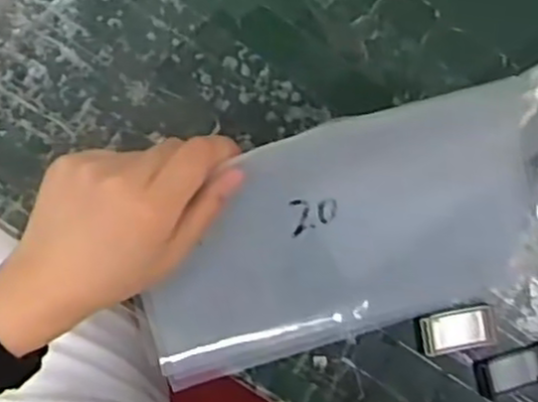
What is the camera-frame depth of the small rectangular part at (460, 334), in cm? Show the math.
Opposite edges: (418, 339), (494, 323)
Physical size across the line of sight: about 4.7 cm
Apparent size = sqrt((494 - 418)^2 + (339 - 323)^2) = 78 px
Focal length: about 750 px
Distance = focal length * physical size / apparent size = 750 * 4.7 / 78 = 45.2 cm
